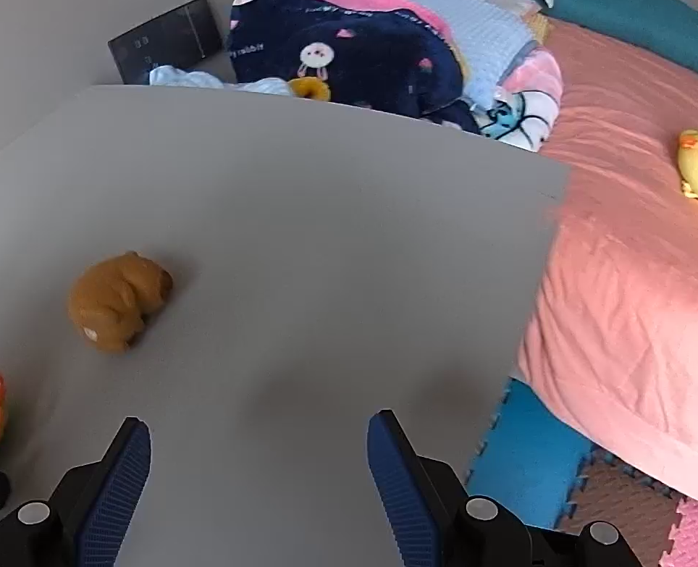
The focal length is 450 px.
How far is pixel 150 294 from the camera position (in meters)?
0.17

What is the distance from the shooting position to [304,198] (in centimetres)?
22.8

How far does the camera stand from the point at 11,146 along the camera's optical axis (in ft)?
1.12

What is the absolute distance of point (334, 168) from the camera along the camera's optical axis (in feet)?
0.80

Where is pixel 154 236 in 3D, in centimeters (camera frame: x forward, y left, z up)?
(21.9, 10.2, 2.6)

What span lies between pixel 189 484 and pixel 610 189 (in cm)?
76.1

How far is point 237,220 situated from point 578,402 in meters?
0.75

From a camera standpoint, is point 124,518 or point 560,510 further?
point 560,510

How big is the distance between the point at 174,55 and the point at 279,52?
0.489ft

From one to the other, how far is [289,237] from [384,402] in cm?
9.5

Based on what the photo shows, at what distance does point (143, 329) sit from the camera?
0.583ft

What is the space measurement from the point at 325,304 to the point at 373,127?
0.14 m

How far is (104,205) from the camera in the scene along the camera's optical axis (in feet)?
0.80

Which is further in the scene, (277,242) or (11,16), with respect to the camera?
(11,16)

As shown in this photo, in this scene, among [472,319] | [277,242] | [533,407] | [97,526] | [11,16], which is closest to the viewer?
[97,526]

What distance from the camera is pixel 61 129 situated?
343 millimetres

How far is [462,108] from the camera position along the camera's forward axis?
20.13 inches

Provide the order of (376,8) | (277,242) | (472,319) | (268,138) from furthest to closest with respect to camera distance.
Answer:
(376,8) > (268,138) > (277,242) > (472,319)

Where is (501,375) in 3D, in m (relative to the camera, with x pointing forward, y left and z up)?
(0.158, -0.058, -0.033)

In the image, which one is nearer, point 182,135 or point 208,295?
point 208,295

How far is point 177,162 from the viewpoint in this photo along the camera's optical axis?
266 millimetres

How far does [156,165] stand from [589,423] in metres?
0.84

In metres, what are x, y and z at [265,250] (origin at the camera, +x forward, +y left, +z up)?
(0.205, 0.039, 0.016)
